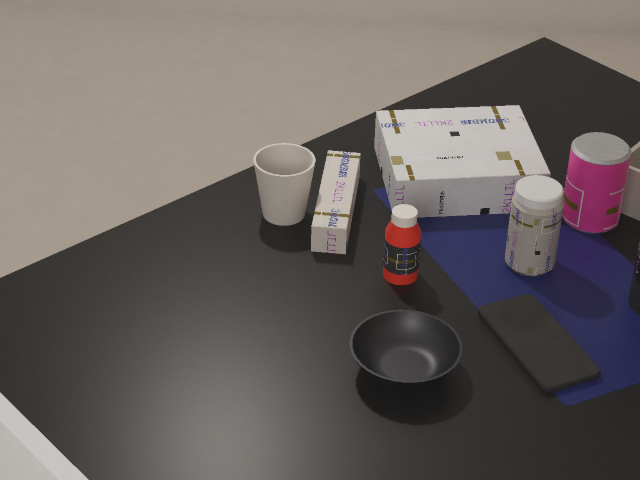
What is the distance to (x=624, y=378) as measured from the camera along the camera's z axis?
4.953 ft

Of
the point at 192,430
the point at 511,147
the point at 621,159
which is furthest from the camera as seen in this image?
the point at 511,147

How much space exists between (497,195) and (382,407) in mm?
402

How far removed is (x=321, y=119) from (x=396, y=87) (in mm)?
273

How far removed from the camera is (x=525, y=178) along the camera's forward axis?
1627 mm

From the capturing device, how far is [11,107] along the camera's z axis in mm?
3626

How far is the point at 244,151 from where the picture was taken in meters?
3.474

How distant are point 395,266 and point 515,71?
0.575m

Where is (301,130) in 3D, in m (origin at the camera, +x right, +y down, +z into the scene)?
(-0.048, -0.285, 3.563)

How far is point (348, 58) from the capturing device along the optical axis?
388.9 cm

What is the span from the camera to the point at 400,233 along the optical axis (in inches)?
62.98

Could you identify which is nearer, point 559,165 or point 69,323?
point 69,323

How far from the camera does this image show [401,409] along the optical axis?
1462 mm

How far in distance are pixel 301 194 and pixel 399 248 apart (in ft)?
0.550

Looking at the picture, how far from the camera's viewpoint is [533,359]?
1.520 m

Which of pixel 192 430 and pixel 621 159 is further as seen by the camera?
pixel 621 159

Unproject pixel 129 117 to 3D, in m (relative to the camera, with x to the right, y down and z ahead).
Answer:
(-0.501, -0.322, 3.598)
